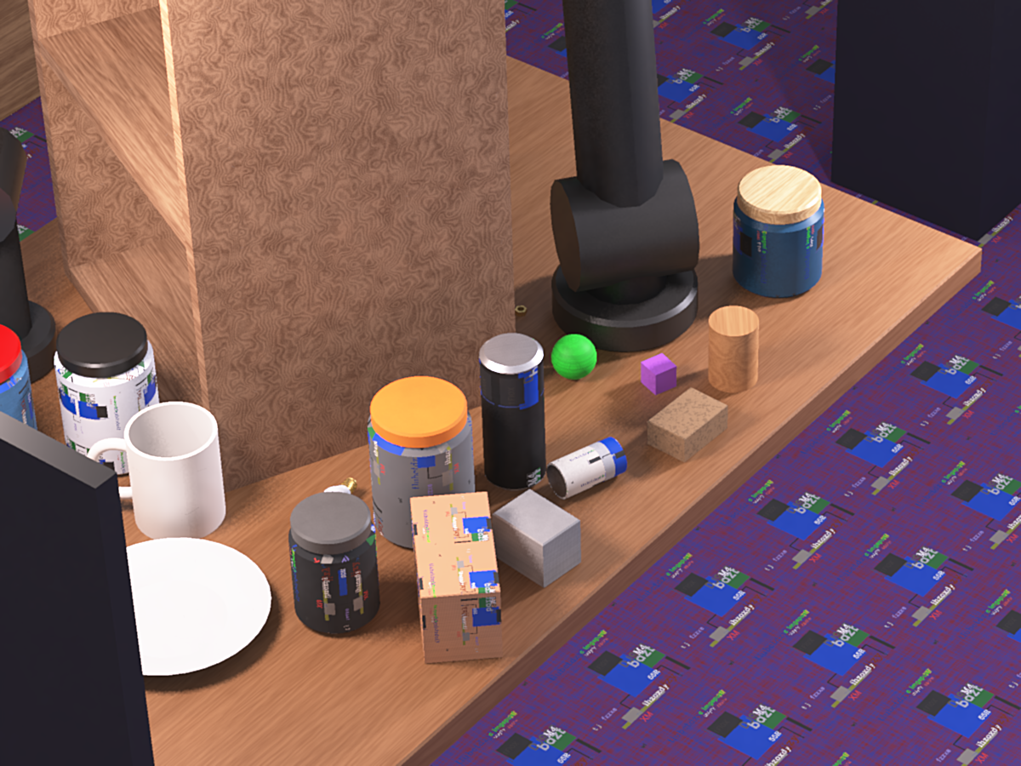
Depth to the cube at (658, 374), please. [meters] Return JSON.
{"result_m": 2.97}

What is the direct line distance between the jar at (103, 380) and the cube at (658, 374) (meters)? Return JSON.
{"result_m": 0.49}

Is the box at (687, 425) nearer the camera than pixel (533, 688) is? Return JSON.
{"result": true}

